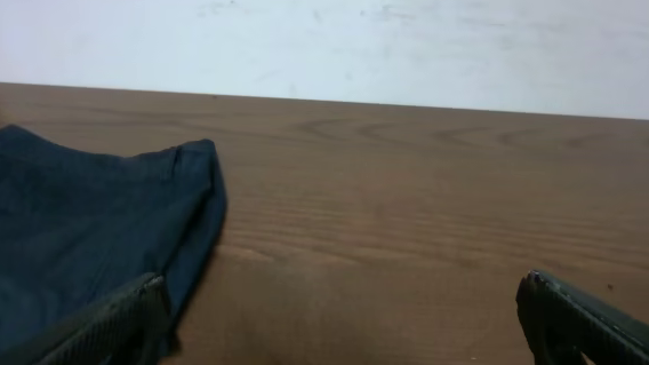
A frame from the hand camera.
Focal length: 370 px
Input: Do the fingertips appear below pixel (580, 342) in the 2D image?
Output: No.
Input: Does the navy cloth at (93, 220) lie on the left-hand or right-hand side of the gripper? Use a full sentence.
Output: To line up with the navy cloth, the gripper must shift left.
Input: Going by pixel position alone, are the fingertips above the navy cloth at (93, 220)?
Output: No.
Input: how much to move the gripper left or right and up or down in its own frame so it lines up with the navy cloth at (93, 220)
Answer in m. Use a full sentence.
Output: To center the navy cloth at (93, 220) on the tool axis, the gripper moves 0.196 m left and 0.096 m down.
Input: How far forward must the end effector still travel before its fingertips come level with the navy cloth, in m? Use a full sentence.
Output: To be level with the navy cloth, the gripper must still advance 0.166 m.
